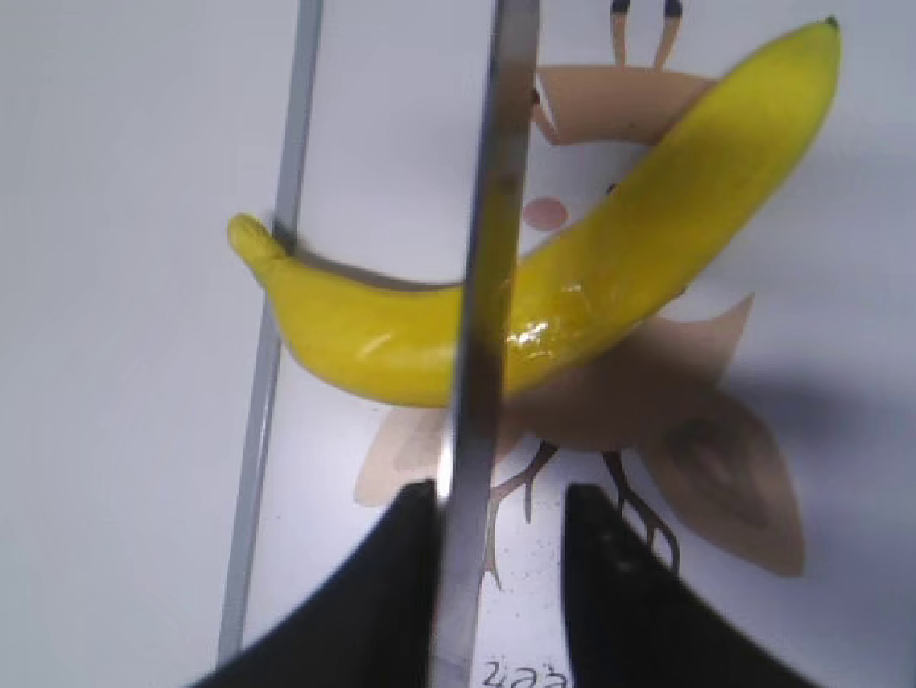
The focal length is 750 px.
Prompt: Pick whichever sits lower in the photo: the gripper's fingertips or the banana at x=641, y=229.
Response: the gripper's fingertips

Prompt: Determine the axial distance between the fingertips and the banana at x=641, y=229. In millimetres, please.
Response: 99 mm

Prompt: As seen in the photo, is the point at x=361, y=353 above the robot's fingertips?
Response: yes

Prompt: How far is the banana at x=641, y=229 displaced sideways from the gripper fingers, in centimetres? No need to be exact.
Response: right by 4 cm

